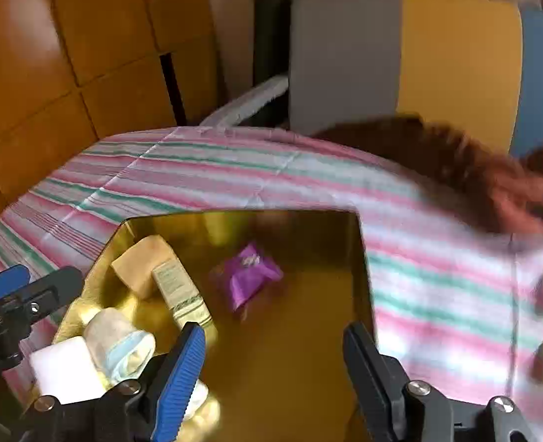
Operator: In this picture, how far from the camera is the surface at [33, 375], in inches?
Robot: Roughly 9.4 inches.
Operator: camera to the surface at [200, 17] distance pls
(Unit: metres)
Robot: Roughly 1.136 metres.
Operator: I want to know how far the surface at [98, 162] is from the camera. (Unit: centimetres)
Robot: Roughly 64.5 centimetres.
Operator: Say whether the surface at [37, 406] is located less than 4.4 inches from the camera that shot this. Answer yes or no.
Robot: Yes.
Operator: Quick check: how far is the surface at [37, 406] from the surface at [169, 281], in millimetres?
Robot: Roughly 230 millimetres.
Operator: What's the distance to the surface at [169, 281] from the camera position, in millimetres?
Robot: Roughly 284 millimetres.
